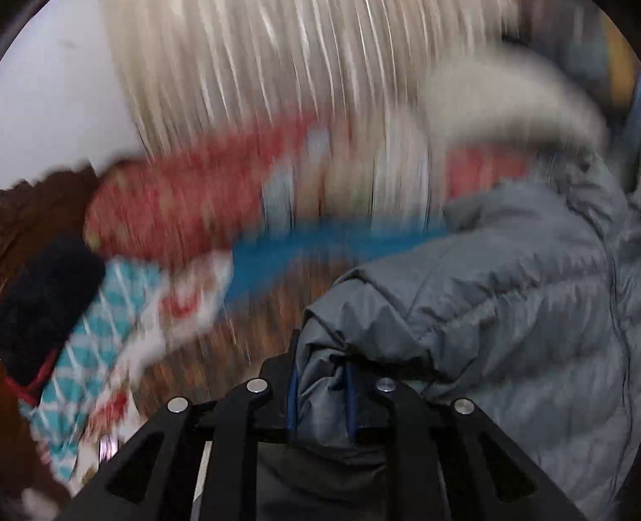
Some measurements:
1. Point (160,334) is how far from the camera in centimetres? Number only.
49.8
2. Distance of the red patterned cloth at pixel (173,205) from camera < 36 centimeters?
no
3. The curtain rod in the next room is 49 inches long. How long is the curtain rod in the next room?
49 inches
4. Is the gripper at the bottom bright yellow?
No, it's black.
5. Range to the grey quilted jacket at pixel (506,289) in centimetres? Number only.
9.7
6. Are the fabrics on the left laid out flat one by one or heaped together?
Heaped together
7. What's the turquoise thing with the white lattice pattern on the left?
It's a piece of patterned fabric in the pile.
